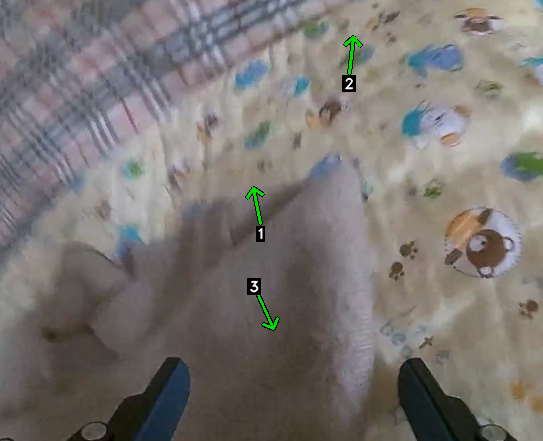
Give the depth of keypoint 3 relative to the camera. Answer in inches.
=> The camera is 5.5 in from keypoint 3.
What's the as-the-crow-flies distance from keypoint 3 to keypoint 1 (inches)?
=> Just about 3.8 in.
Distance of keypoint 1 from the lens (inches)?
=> 8.3 in from the camera.
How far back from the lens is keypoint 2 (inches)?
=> I'd estimate 9.1 in.
